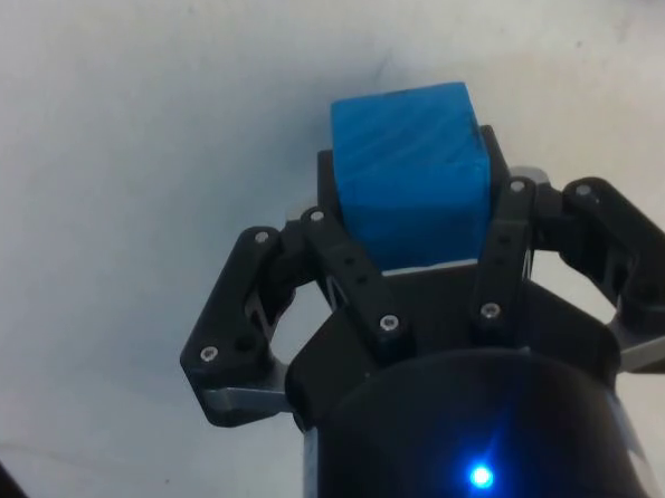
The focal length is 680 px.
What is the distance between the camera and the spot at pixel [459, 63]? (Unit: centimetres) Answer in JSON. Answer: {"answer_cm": 29.7}
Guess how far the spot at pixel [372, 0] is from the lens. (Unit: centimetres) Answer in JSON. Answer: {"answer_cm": 27.9}
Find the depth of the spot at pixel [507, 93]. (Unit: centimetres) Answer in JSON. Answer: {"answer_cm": 30.7}
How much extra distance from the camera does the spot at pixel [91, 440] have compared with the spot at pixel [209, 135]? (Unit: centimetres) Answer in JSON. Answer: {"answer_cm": 18.1}
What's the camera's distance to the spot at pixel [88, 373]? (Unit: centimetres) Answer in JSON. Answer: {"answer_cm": 45.0}
